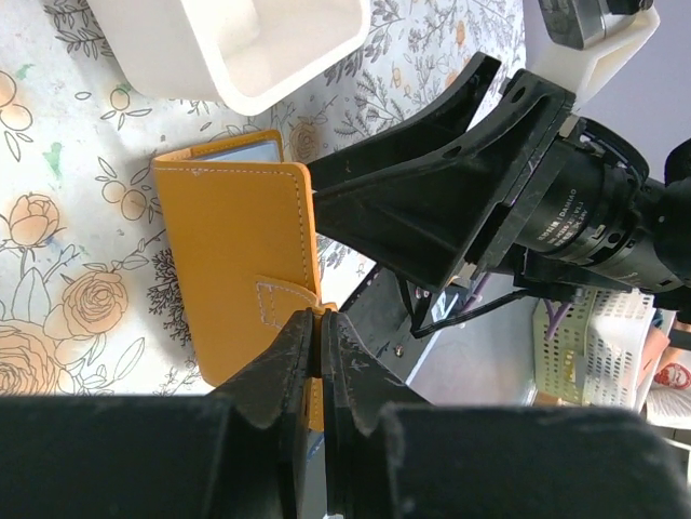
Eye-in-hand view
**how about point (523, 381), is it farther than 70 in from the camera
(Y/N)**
N.

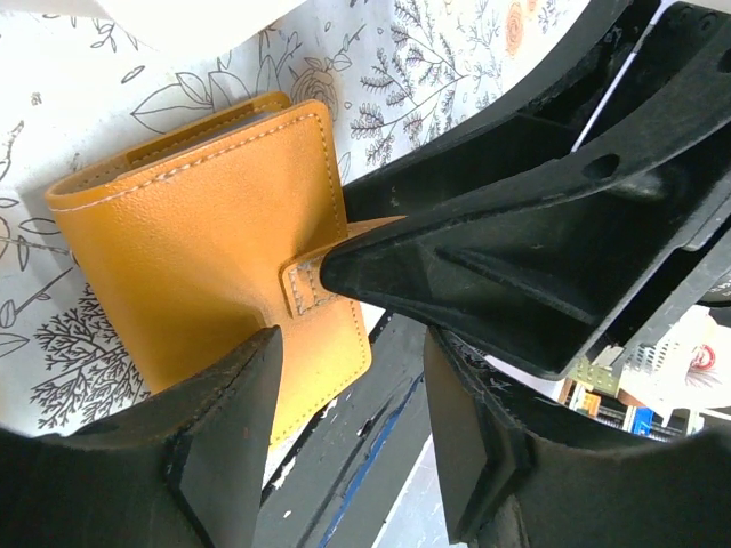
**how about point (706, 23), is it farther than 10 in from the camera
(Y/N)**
N.

